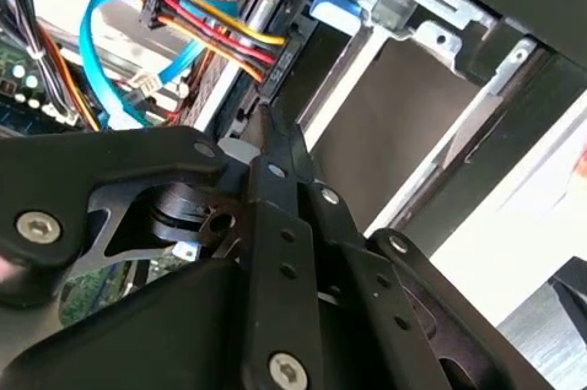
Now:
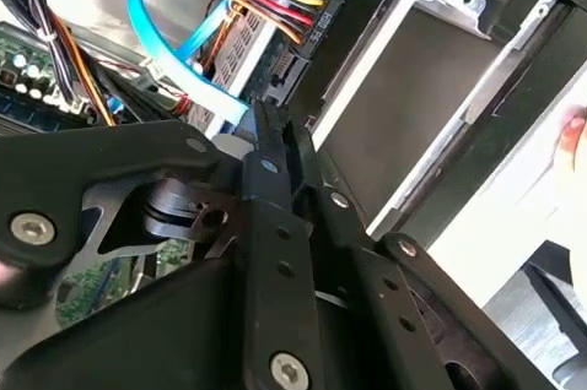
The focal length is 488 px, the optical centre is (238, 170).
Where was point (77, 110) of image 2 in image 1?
[73, 122]
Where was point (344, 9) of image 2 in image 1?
[308, 47]
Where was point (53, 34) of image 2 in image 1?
[41, 52]
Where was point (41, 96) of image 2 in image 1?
[39, 105]
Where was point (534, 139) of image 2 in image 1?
[551, 162]
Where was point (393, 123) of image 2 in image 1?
[381, 151]
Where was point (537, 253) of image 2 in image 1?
[564, 269]
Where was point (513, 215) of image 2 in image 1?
[526, 238]
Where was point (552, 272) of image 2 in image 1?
[580, 291]
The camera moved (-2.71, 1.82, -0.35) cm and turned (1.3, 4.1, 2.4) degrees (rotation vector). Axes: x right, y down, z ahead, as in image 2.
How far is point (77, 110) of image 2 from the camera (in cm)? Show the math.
Same point in image 1: (73, 122)
Lens distortion: small
Without the rotation = (73, 122) rotated by (-1.3, -4.1, -2.4) degrees = (32, 140)
Disparity in x = 32 - 77 = -45 px
Pixels from centre = 32 - 238 = -206 px
Depth = (focal length * move right - pixels from centre * move ahead) / disparity = (488 * (-2.71) - (-206) * (-0.35)) / (-45) = (-1322.48 - 72.1) / (-45) = -1394.58 / (-45) = 31.0 cm
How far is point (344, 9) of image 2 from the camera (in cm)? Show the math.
Same point in image 1: (308, 47)
Lens distortion: small
Without the rotation = (308, 47) rotated by (-1.3, -4.1, -2.4) degrees = (267, 58)
Disparity in x = 267 - 344 = -77 px
Pixels from centre = 267 - 238 = 29 px
Depth = (focal length * move right - pixels from centre * move ahead) / disparity = (488 * (-2.71) - 29 * (-0.35)) / (-77) = (-1322.48 - (-10.15)) / (-77) = -1312.33 / (-77) = 17.0 cm
